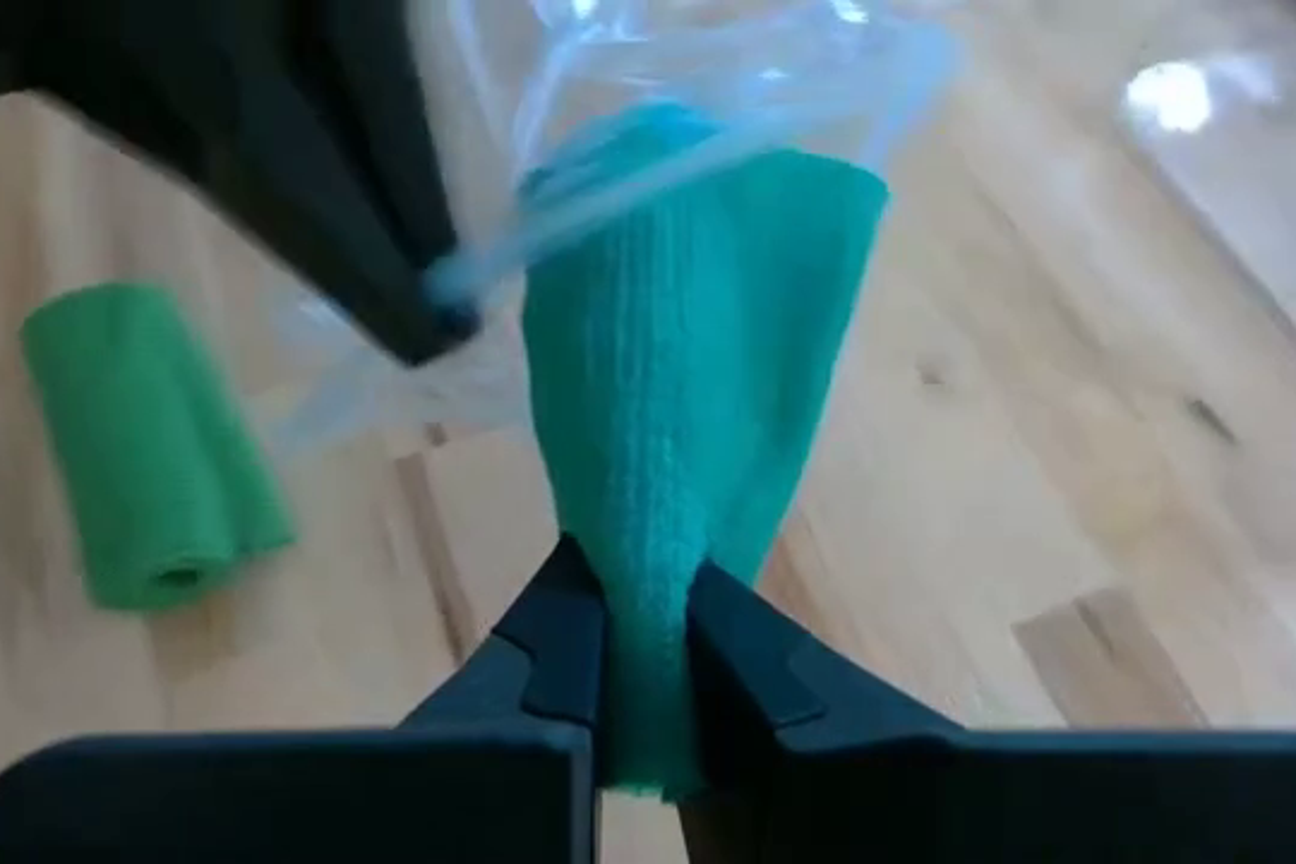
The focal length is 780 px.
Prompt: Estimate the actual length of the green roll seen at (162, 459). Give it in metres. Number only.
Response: 0.106

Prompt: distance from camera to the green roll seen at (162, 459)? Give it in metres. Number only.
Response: 0.232

